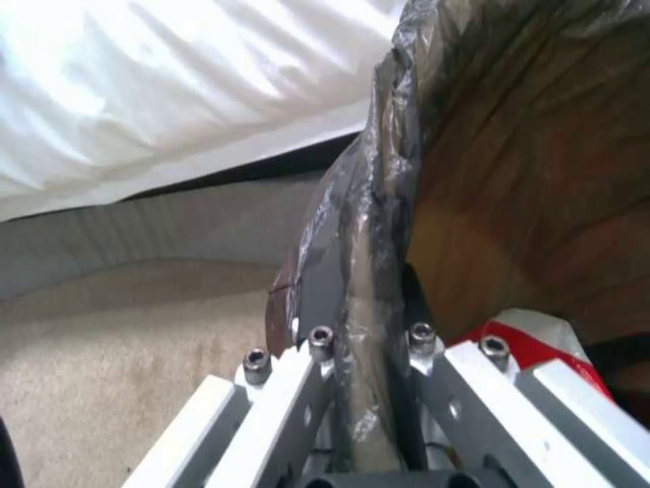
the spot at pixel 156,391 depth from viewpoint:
57.9 centimetres.
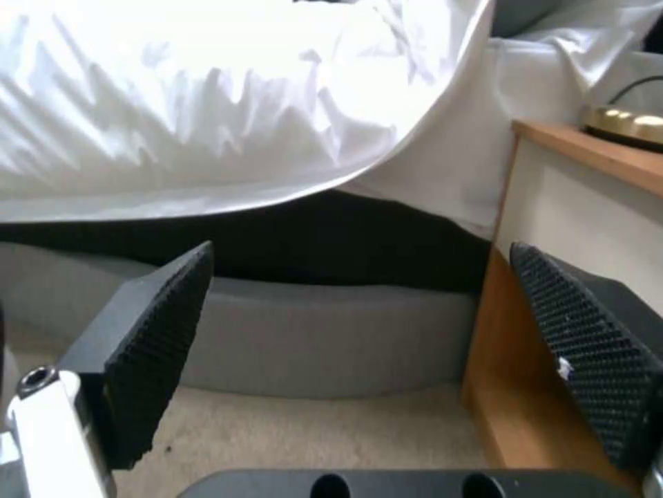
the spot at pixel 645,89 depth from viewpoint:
52.8 centimetres.
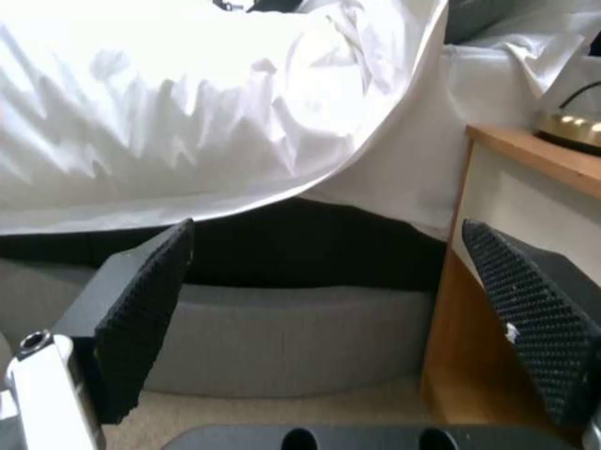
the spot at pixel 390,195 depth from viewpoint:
49.6 centimetres.
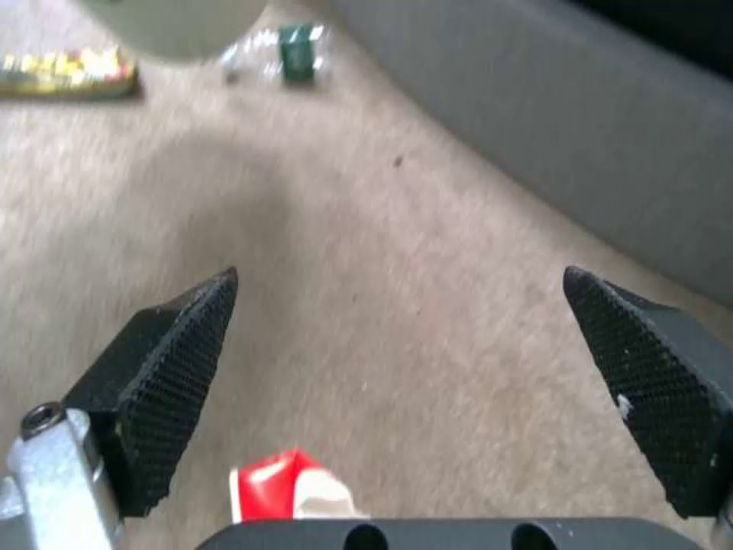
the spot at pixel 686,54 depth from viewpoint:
41.7 centimetres.
